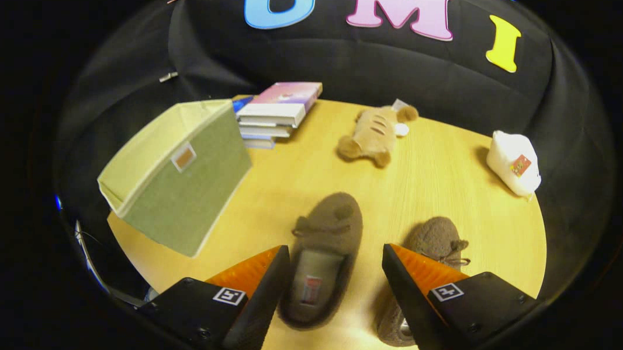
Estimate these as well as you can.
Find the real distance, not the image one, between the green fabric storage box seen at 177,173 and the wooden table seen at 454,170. Just about 532 mm.
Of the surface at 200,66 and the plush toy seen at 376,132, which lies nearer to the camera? The plush toy seen at 376,132 is closest.
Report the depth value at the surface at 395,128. 429 mm.
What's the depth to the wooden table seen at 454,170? About 352 mm from the camera.
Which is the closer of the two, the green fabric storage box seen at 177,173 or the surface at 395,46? I'd say the green fabric storage box seen at 177,173.
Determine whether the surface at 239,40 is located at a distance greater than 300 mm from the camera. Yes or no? yes
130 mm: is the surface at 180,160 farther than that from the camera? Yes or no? yes
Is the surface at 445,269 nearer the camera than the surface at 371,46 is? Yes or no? yes
